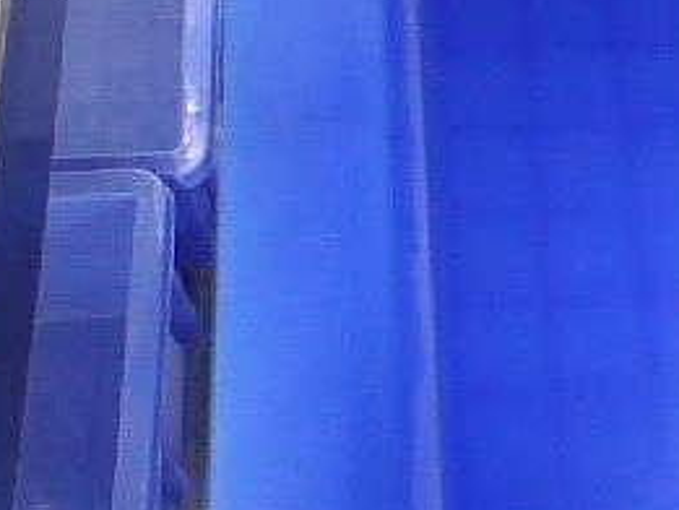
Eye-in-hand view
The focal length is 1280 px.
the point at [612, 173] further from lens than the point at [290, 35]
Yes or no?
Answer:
yes
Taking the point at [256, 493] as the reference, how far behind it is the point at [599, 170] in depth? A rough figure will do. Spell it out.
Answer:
fourteen centimetres
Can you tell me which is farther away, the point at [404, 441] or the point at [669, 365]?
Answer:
the point at [669, 365]
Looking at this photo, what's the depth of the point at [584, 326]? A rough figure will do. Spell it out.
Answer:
twenty-seven centimetres
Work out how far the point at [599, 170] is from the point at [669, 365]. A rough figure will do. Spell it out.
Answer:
five centimetres
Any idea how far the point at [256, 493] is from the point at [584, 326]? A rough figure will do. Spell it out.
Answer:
fourteen centimetres
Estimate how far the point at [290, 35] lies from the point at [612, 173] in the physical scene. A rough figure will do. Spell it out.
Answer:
fourteen centimetres
